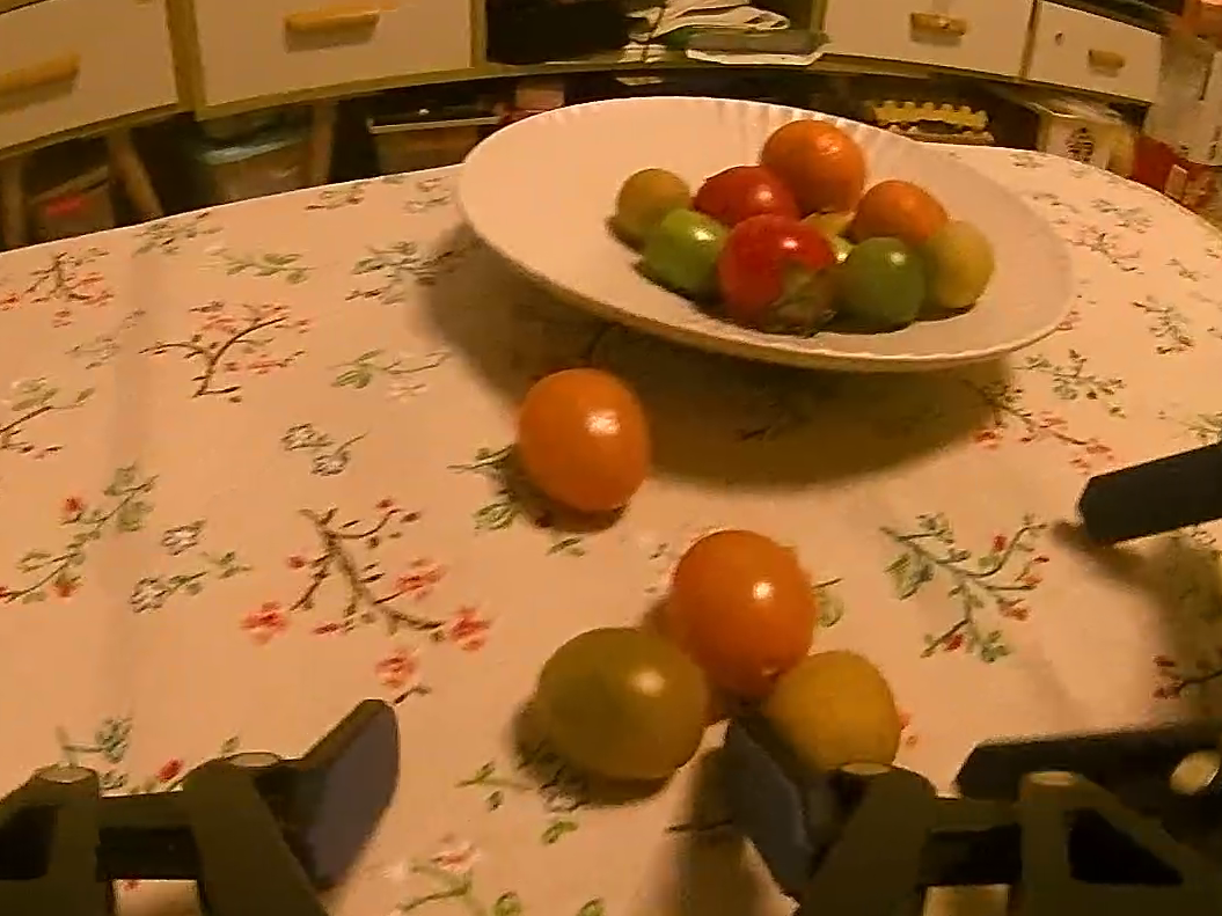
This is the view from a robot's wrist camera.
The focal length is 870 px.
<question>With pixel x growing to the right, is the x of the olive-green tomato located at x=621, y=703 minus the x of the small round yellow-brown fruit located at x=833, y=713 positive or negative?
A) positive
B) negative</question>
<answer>B</answer>
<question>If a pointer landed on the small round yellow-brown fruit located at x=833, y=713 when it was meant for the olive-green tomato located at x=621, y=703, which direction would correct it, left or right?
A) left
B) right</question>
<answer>A</answer>
